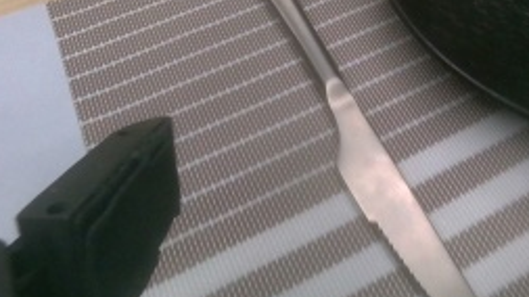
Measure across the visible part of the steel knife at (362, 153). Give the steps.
Actual size: about 2.0 cm
Edge pixels: (339, 168), (380, 143)
Size in pixels = sqrt((380 - 339)^2 + (168 - 143)^2) = 48 px
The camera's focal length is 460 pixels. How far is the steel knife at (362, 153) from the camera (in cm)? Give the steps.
Depth = focal length * actual size / size in pixels = 460 * 2.0 / 48 = 19.2 cm
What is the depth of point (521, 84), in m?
0.17
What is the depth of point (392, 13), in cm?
21.6
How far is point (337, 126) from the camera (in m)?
0.19
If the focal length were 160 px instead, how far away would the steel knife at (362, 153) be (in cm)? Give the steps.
Depth = focal length * actual size / size in pixels = 160 * 2.0 / 48 = 6.7 cm
